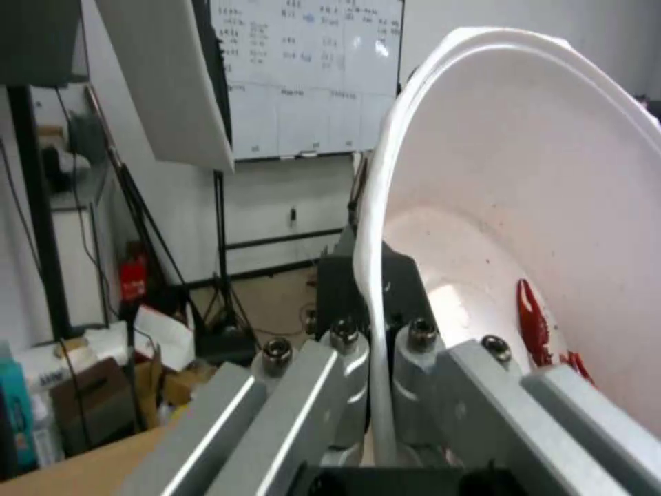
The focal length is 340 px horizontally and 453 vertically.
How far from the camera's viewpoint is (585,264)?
23.1 centimetres

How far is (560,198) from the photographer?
0.232 meters

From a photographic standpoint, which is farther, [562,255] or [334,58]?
[334,58]

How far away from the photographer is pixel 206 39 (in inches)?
53.78

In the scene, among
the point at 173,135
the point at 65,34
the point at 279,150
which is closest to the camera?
the point at 65,34

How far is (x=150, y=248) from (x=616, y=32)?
16.229 feet

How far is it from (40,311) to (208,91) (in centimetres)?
78.8

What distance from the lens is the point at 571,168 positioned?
223 mm

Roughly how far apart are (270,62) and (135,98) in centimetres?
118.3

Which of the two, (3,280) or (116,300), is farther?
(116,300)

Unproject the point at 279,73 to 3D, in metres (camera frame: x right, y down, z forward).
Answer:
(-0.377, -0.994, 2.494)

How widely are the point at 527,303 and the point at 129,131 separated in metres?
2.652

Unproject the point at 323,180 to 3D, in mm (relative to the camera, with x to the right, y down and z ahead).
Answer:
(-57, -483, 3104)

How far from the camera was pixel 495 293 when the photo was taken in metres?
0.239

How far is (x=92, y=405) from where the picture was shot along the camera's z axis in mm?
739

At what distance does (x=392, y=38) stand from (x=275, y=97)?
1.123 metres

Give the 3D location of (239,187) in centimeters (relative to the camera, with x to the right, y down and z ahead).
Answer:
(-74.9, -38.6, 275.0)

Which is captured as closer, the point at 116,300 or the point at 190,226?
the point at 116,300

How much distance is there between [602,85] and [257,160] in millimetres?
2514

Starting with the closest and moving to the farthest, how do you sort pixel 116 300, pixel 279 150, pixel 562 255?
pixel 562 255 → pixel 116 300 → pixel 279 150

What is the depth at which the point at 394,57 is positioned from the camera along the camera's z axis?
292.6 cm

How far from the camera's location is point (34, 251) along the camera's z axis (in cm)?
97.1

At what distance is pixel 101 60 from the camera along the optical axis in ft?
7.018
